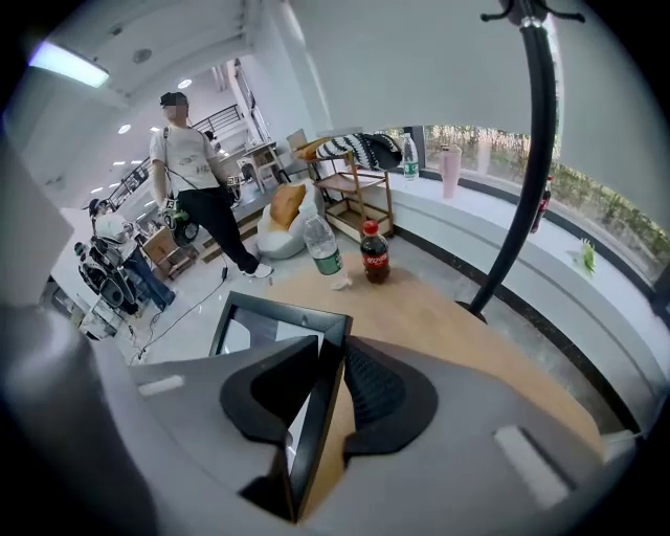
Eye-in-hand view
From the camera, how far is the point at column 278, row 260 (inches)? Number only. 56.6
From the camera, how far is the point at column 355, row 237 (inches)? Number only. 47.5
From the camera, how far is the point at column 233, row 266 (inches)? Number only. 63.8
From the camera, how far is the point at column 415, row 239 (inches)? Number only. 41.1
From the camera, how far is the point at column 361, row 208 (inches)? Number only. 36.9
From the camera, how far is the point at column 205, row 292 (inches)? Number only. 56.9
